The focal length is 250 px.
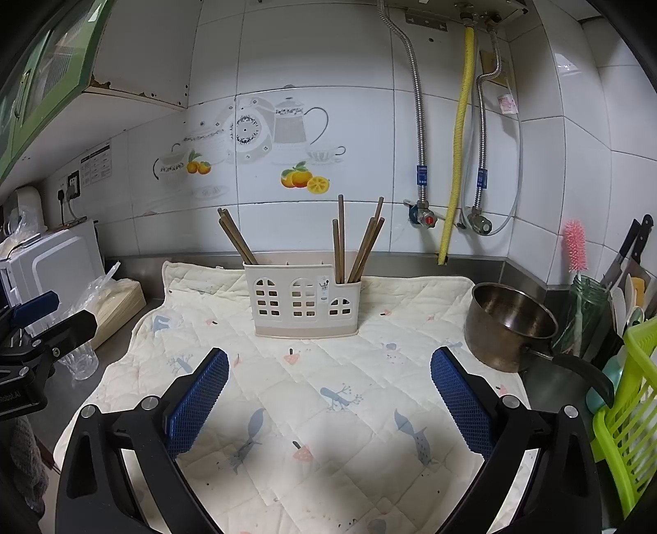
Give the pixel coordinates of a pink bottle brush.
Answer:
(575,246)

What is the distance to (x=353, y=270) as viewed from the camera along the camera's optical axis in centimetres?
39.7

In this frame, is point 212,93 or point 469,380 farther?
point 212,93

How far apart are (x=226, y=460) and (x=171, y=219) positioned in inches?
21.29

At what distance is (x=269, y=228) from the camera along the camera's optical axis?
0.534 m

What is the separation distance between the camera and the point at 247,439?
0.830ft

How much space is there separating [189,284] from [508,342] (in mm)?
654

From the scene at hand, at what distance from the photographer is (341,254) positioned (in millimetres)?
369

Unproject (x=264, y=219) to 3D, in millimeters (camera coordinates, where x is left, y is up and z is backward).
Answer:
(137, 130, -525)

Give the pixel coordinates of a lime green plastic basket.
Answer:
(628, 410)

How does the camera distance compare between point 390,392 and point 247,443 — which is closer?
point 247,443

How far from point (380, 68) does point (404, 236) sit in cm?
38.0

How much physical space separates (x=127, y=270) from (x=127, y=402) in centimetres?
45.3

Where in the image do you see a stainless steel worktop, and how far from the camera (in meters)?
(122,328), 0.449 meters

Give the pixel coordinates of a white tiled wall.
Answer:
(316, 54)

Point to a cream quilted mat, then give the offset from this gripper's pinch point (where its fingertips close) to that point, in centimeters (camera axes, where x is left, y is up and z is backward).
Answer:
(328,431), offset (0.0, -15.1, -14.4)

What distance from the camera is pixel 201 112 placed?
1.374 feet

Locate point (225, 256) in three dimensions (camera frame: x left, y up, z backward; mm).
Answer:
(229, 52, -532)

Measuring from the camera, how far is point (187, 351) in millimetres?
395

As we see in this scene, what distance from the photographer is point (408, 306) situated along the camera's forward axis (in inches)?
20.83

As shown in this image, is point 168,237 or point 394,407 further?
point 168,237

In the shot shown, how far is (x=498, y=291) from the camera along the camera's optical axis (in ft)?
1.445
